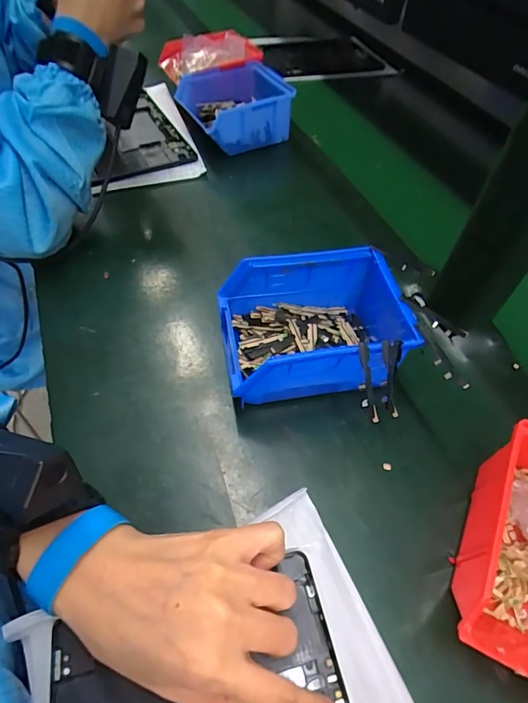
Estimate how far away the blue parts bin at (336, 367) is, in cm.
34.2
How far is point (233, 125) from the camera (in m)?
0.557
